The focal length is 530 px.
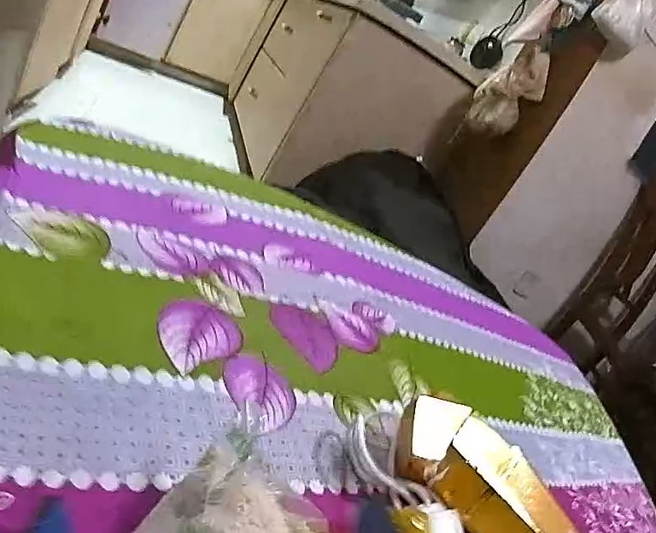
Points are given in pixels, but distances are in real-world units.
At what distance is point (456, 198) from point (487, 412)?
1.366m

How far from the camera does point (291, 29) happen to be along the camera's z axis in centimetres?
201.9

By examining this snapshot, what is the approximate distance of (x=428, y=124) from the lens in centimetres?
163.7

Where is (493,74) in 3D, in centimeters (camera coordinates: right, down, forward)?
(51.4, -58.7, 146.5)

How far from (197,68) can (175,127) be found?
901mm

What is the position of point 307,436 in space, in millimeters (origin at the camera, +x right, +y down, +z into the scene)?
(-7, 67, 201)

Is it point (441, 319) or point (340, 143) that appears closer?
point (441, 319)

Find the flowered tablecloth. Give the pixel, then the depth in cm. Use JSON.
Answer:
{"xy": [44, 314], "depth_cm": 17.1}

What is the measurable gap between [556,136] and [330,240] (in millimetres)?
1284

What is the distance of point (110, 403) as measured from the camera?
157 mm

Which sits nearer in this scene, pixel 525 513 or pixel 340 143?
pixel 525 513

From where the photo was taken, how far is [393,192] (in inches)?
54.74

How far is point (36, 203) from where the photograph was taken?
224 mm

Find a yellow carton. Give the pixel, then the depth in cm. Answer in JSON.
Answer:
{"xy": [497, 502], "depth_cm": 17.6}

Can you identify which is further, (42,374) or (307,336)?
(307,336)

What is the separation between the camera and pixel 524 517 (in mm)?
174

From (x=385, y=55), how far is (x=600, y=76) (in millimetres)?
641

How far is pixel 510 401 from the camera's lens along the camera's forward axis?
360 mm

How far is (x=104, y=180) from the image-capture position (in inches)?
10.86
